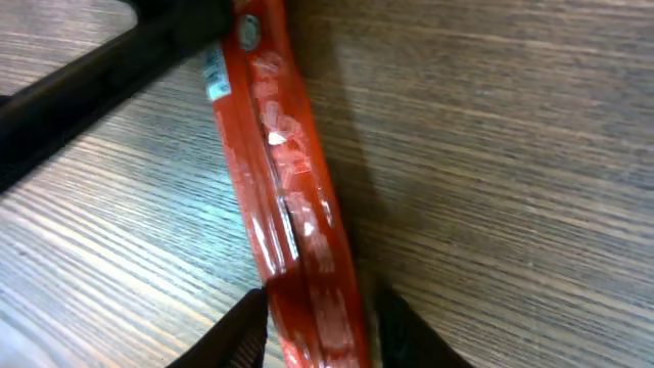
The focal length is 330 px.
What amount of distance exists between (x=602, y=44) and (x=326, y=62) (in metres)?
0.06

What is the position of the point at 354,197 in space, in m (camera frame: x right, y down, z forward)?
(0.008, 0.004, 0.090)

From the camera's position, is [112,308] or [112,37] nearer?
[112,37]

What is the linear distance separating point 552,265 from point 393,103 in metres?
0.05

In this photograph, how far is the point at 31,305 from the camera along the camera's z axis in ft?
0.65

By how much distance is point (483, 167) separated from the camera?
0.07 metres

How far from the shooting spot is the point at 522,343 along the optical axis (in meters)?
0.08

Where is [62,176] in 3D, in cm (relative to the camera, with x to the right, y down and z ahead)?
(-11.4, -0.3, 14.3)

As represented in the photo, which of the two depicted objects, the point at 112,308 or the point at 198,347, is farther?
the point at 112,308

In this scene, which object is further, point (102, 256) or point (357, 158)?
point (102, 256)

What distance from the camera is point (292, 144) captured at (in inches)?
3.27

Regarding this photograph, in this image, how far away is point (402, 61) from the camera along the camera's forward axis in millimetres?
75

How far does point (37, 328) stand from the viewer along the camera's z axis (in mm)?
204

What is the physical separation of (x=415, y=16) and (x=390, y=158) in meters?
0.03

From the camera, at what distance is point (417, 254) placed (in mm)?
88

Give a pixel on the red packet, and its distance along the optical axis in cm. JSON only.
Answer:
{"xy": [291, 194], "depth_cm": 8.5}

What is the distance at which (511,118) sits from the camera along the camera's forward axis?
7.0cm

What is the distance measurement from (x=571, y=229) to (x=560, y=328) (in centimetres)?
2.6
